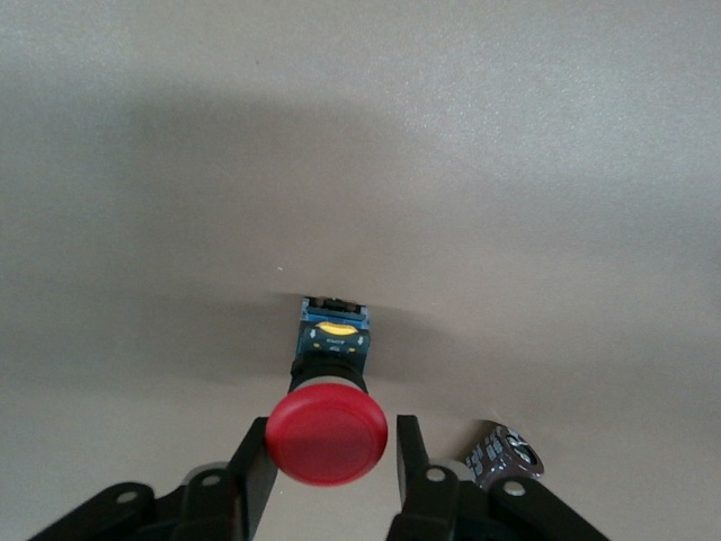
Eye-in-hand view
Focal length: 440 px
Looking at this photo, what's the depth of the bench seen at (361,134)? 17.8 cm.
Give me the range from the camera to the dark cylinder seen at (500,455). 21.4 cm.
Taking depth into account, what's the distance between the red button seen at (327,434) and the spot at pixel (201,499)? 4.2 cm.
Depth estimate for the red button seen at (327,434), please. 13.7 cm.
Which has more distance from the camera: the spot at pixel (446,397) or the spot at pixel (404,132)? The spot at pixel (446,397).
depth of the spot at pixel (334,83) 17.2 cm.
